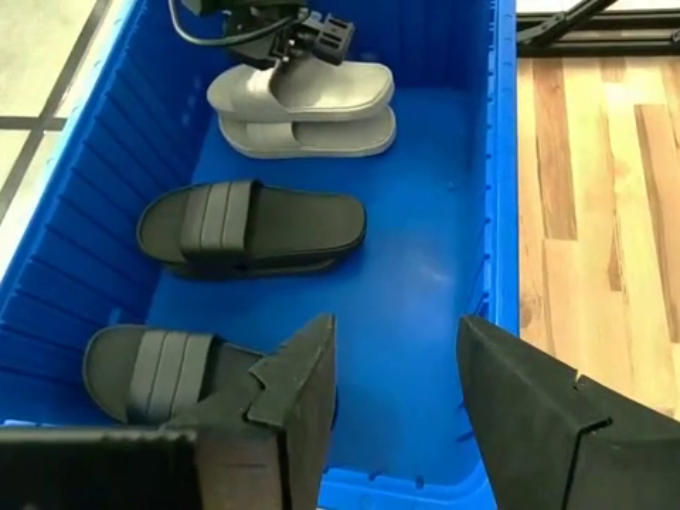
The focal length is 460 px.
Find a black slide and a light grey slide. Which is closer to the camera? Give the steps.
Black slide: at (240, 228), depth ≈ 48.9 cm
Light grey slide: at (315, 92), depth ≈ 59.6 cm
Comparison: 48.9 < 59.6
Answer: black slide
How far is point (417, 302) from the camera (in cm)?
54.7
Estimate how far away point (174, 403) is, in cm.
40.8
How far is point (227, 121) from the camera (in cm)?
63.0
